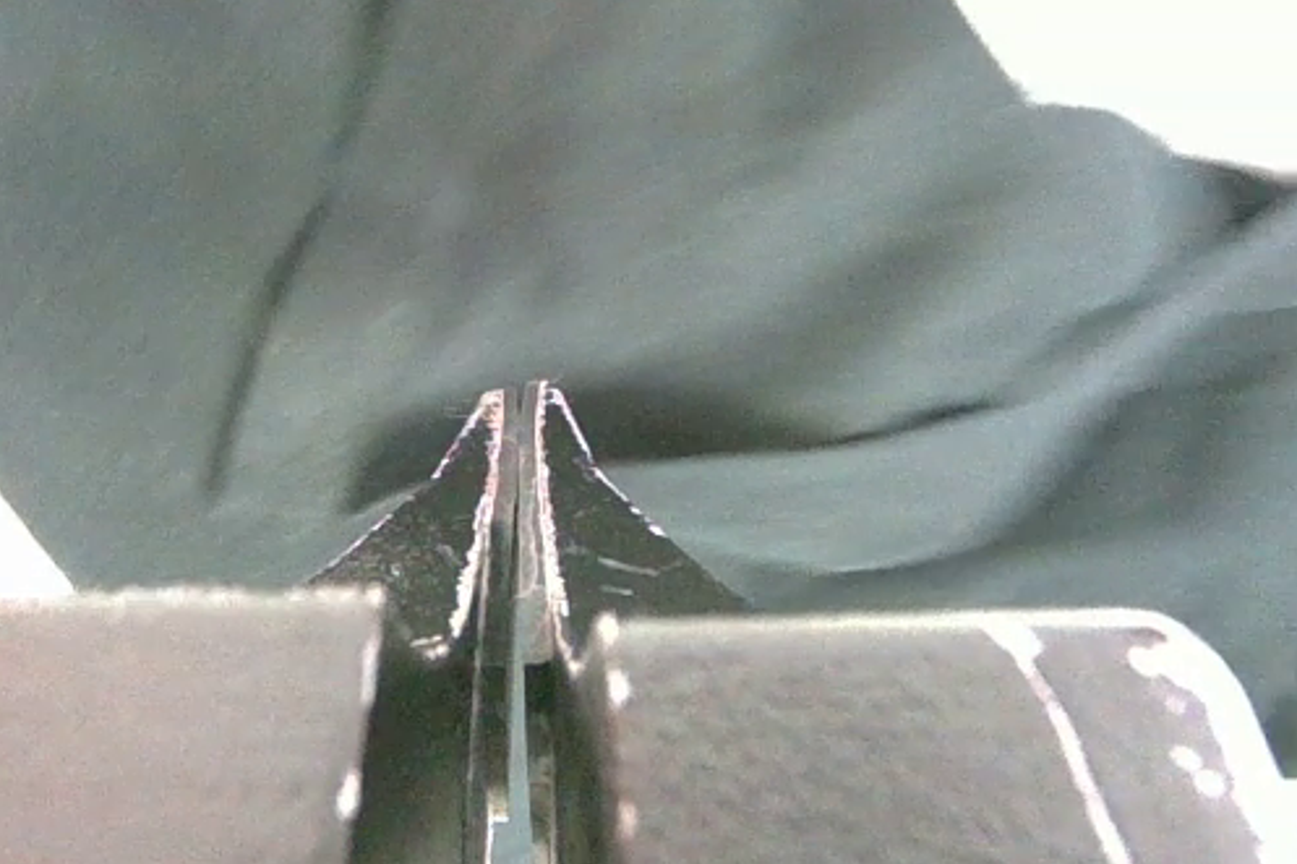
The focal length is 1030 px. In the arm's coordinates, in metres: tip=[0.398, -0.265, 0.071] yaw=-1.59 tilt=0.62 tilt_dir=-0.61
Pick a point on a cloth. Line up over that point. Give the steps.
Cloth: pixel (463, 50)
Where the gripper would land: (457, 340)
Gap right in the image: about 0.001 m
Gap up in the image: about 0.049 m
Image right, in the arm's axes = (cos(yaw), sin(yaw)) = (cos(-1.59), sin(-1.59)) = (-0.019, -1.000)
Image up, in the arm's axes = (-sin(yaw), cos(yaw)) = (1.000, -0.019)
Move = gap right * image right + gap up * image up = 0.001 * (-0.019, -1.000) + 0.049 * (1.000, -0.019) = (0.049, -0.002) m
Goal = tip + move = (0.398, -0.265) + (0.049, -0.002) = (0.447, -0.267) m
Distance to move = sqrt(0.049^2 + (-0.002)^2) = 0.049 m
Lined up before the move (within 0.02 m)? 0.049 >= 0.02, so no
